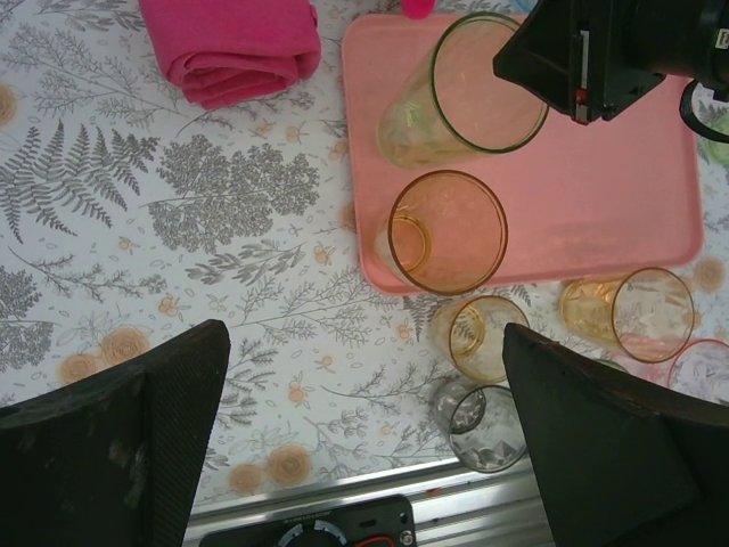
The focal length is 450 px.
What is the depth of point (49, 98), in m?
0.384
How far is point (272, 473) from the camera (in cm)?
41.3
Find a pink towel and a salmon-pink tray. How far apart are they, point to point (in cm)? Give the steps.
Pink towel: pixel (231, 51), depth: about 33.8 cm
Salmon-pink tray: pixel (600, 198), depth: about 47.0 cm
Difference across the image: about 36.5 cm
Depth difference = 47.0 - 33.8 = 13.2 cm
Straight-line distance = sqrt(difference across the image^2 + depth difference^2) = sqrt(36.5^2 + 13.2^2) = 38.8 cm
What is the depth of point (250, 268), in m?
0.411
